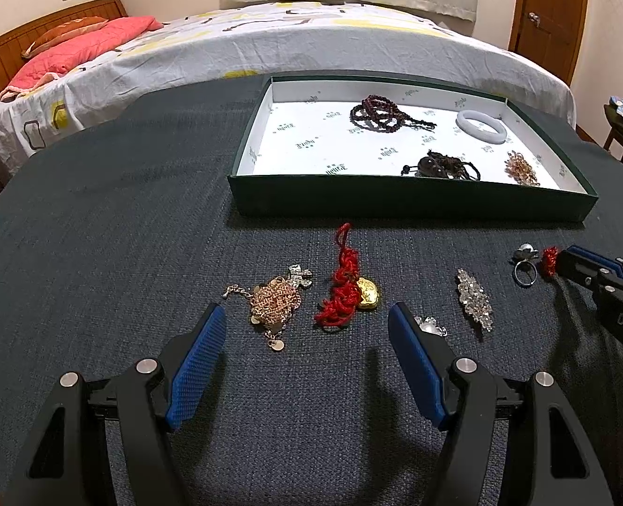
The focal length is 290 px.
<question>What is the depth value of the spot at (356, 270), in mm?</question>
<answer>156 millimetres</answer>
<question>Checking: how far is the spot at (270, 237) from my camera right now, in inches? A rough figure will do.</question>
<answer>7 inches</answer>
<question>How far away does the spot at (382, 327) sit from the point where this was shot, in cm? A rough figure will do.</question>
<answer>15 centimetres</answer>
